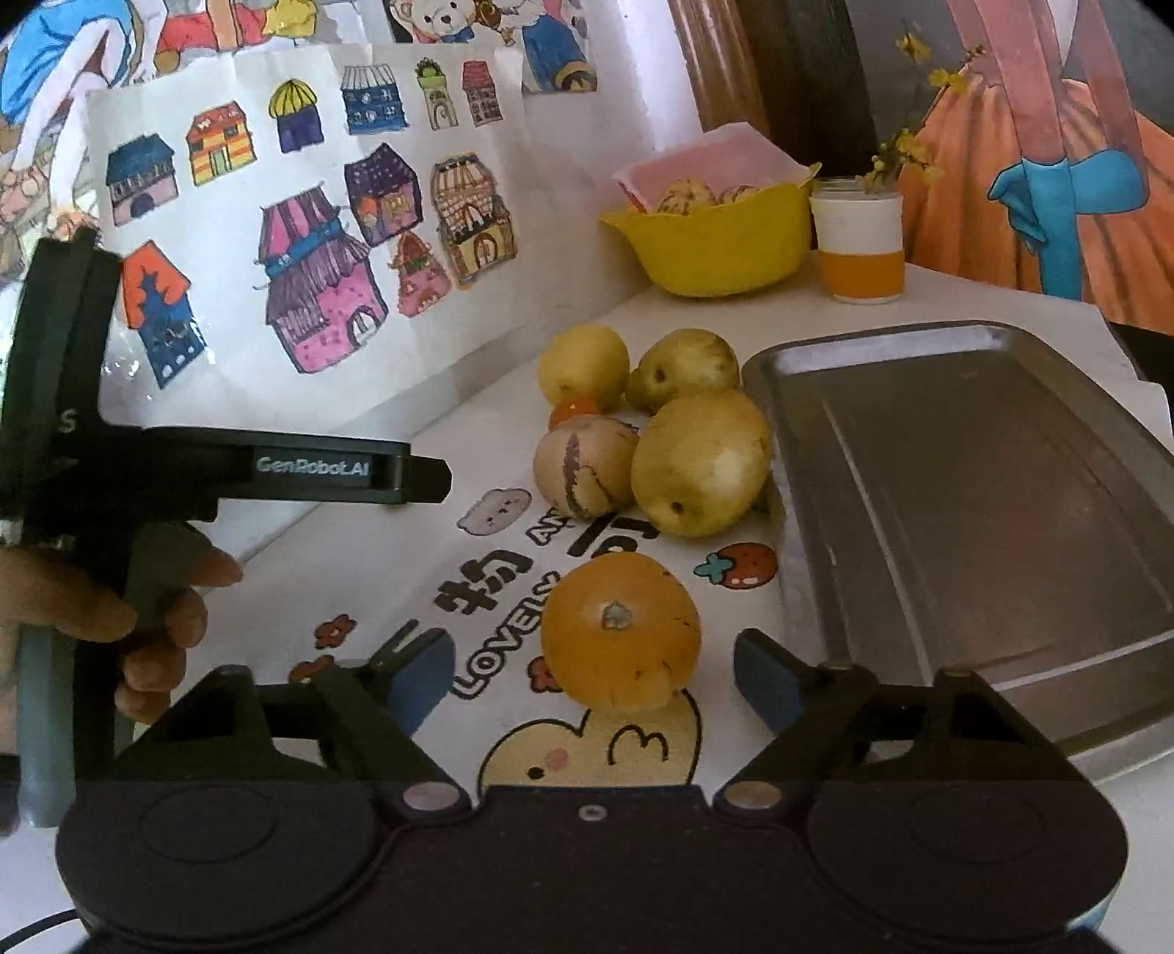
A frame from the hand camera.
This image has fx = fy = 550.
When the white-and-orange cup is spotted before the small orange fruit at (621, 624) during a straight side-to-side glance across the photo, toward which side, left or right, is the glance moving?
left
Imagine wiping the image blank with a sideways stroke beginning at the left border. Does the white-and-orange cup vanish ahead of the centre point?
no
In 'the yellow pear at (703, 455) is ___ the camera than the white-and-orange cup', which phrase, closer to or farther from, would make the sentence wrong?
farther from
